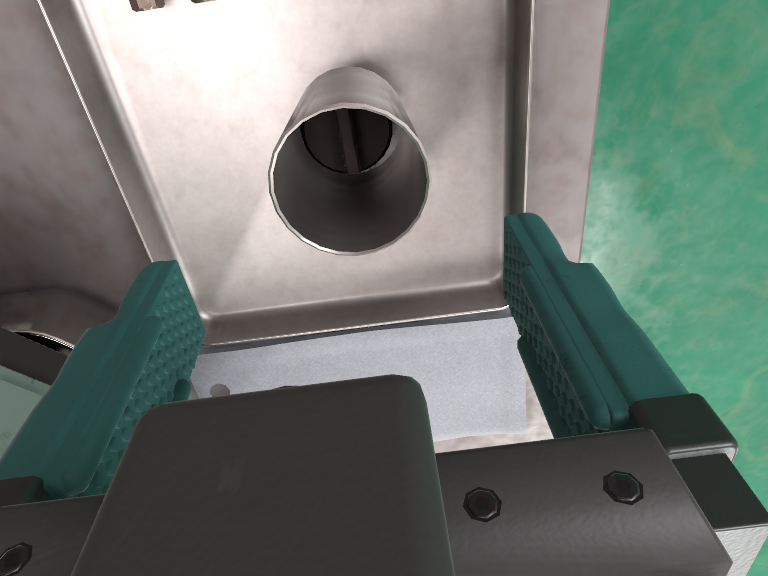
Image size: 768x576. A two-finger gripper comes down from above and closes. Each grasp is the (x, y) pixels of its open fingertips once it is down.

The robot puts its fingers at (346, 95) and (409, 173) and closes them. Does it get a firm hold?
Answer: No

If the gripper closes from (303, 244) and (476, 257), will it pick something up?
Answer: No

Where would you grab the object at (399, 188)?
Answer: [[252, 155], [447, 164]]

